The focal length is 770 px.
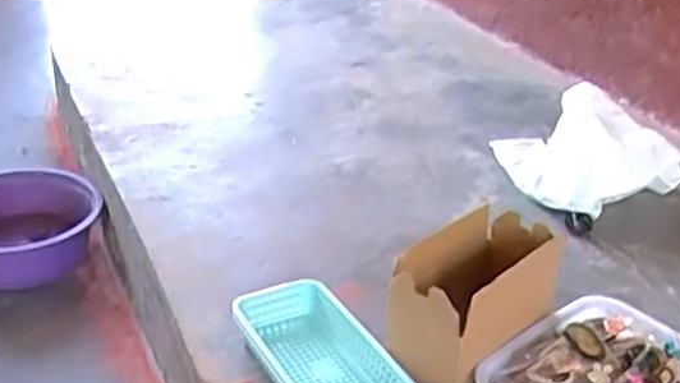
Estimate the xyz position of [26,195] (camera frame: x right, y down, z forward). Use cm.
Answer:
(-61.6, 0.9, 151.7)

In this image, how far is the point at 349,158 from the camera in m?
1.443

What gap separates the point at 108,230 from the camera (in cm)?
139.8

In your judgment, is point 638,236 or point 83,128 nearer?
point 638,236

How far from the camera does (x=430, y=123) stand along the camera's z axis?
5.349 feet

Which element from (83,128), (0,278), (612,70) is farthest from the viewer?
(612,70)

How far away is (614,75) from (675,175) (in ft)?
1.571

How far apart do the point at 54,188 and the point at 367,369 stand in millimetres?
863

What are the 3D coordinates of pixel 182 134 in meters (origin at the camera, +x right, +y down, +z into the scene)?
(-0.299, -0.108, 1.458)

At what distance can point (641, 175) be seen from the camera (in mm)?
1317

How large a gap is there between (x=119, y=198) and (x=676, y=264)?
926mm

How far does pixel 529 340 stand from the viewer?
91.3 cm

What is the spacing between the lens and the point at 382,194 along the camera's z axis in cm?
132.6

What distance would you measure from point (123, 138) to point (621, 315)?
0.962 m

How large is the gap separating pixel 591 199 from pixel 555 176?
10.8 cm

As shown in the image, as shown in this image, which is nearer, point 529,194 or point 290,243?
point 290,243

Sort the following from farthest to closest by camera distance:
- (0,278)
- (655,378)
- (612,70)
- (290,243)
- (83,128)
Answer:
1. (612,70)
2. (83,128)
3. (0,278)
4. (290,243)
5. (655,378)

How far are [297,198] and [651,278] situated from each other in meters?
0.577

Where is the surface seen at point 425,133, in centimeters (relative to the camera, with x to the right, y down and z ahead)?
(17.4, -11.9, 156.8)

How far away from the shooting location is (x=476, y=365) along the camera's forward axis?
2.765ft

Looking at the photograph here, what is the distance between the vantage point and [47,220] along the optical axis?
146.8cm

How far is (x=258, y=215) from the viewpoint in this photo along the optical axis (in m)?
1.241
